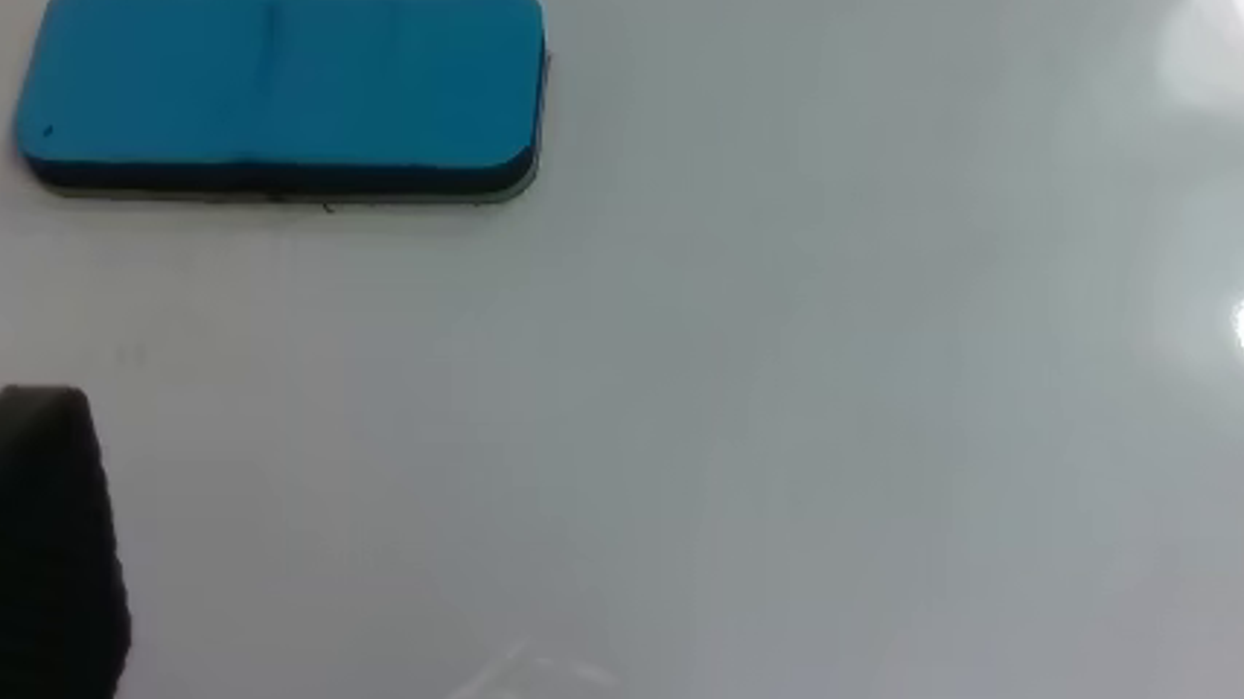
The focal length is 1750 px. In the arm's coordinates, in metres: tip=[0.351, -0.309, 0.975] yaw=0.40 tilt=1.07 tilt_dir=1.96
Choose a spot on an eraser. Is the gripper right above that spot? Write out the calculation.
Eraser: pixel (281, 85)
Going straight down, the gripper lands: below the picture
Error right in the picture ≈ -0.112 m
Error up in the picture ≈ 0.190 m
Picture right, in the arm's axes = (cos(yaw), sin(yaw)) = (cos(0.40), sin(0.40)) = (0.921, 0.389)
Picture up, in the arm's axes = (-sin(yaw), cos(yaw)) = (-0.389, 0.921)
Move = error right × picture right + error up × picture up = -0.112 × (0.921, 0.389) + 0.190 × (-0.389, 0.921) = (-0.177, 0.131) m
New position = tip + move = (0.351, -0.309) + (-0.177, 0.131) = (0.174, -0.178) m
Distance to move = √((-0.177)² + 0.131²) = 0.220 m
Lined up (within 0.02 m)? 0.220 ≥ 0.02, so no
